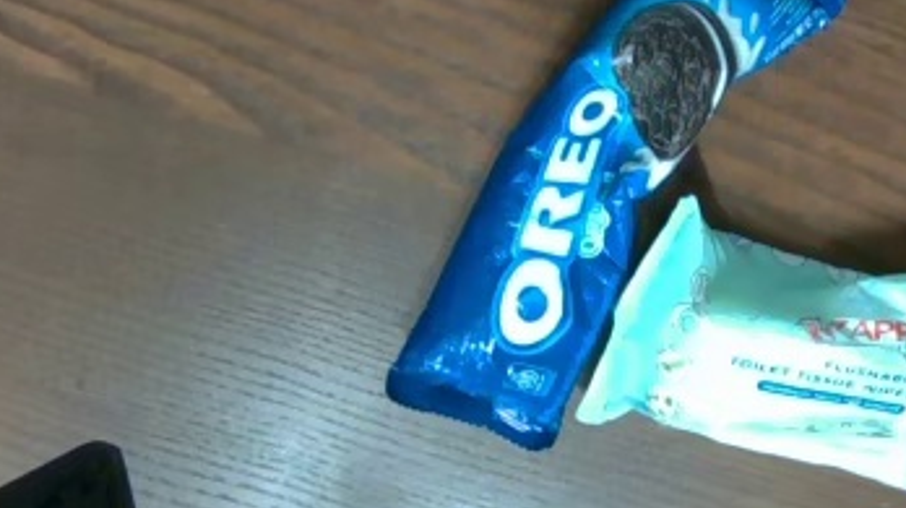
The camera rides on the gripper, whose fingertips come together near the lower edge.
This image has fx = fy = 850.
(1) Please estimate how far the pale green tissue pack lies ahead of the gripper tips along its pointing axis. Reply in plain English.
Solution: In the gripper's forward direction, the gap from the tips to the pale green tissue pack measures 0.142 m.
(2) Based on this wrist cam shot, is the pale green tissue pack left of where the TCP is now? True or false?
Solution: False
